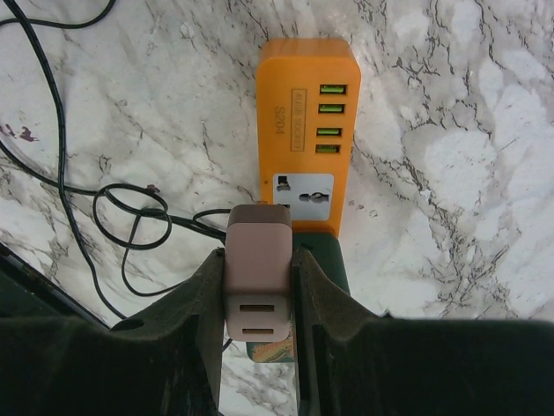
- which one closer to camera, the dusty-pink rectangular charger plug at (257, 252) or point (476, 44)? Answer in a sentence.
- For the dusty-pink rectangular charger plug at (257, 252) versus point (476, 44), closer to the camera is the dusty-pink rectangular charger plug at (257, 252).
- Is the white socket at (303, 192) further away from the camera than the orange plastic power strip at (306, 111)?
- Yes.
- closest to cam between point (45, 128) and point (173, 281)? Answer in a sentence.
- Of point (173, 281) and point (45, 128), the one nearer the lens is point (45, 128).
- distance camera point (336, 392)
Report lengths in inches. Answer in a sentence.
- In this image, the depth of point (336, 392) is roughly 2.4 inches.
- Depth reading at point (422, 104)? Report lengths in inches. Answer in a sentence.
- Relative to the camera, point (422, 104) sits at a depth of 7.8 inches.
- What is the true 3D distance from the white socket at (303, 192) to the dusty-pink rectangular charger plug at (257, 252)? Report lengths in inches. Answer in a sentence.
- The segment joining the white socket at (303, 192) and the dusty-pink rectangular charger plug at (257, 252) has a length of 3.0 inches.
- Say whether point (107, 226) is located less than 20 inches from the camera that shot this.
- Yes.
